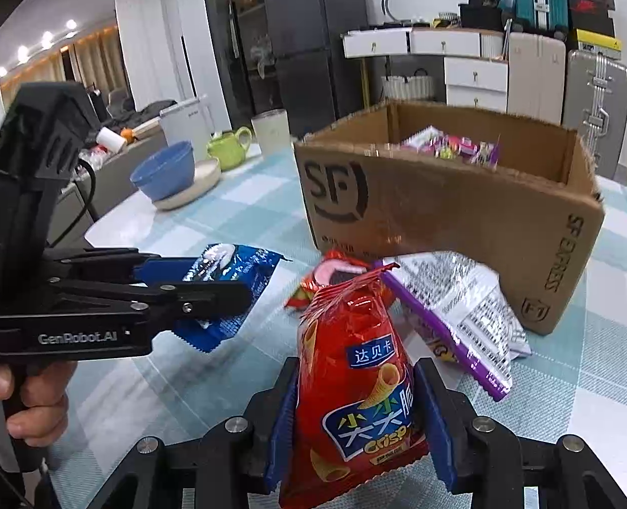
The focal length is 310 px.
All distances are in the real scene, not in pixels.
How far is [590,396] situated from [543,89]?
206.6 centimetres

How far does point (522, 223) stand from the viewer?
0.152 m

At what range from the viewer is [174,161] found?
2.397ft

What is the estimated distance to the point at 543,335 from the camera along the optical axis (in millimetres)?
180

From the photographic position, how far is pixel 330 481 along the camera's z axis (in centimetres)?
8.6

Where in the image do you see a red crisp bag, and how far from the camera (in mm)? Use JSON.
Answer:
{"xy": [359, 395], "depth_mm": 90}

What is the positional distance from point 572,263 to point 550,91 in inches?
80.05

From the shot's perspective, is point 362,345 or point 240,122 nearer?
point 362,345

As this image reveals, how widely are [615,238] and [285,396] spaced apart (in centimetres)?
41.8

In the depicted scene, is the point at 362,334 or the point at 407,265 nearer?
the point at 362,334

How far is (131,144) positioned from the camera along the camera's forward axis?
1.283 meters

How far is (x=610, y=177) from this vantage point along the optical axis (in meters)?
1.277

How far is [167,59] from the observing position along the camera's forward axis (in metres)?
3.299

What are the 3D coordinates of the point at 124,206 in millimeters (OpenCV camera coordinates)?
(-696, -192, 975)

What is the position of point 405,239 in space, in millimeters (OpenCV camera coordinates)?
(68, -12, 224)

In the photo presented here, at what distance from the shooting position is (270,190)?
498mm

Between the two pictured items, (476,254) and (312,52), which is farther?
(312,52)

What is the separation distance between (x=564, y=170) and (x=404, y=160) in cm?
20.7
